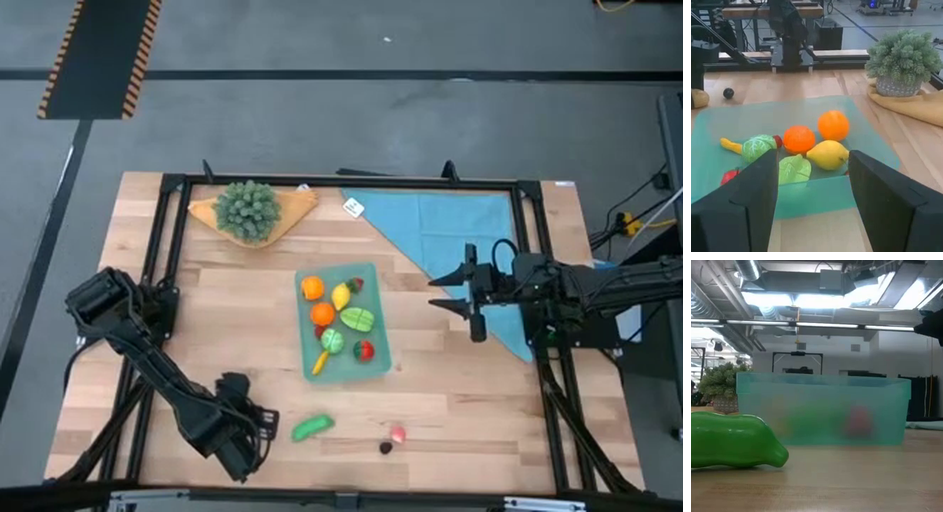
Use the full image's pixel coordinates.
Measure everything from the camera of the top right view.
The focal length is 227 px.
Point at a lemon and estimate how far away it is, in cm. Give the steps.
Position in the image: (827, 154)
Opposite edges: (816, 145), (842, 165)
Apparent span = √((842 − 816)² + (165 − 145)²) = 33 px
Real span ≈ 4.7 cm
Depth = focal length × real span ÷ apparent span = 227 × 4.7 ÷ 33 = 32.3 cm
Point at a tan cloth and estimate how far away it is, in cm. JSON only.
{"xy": [935, 110], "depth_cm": 43.5}
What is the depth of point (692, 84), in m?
0.483
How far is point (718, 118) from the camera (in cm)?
38.3
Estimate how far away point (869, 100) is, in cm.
52.2
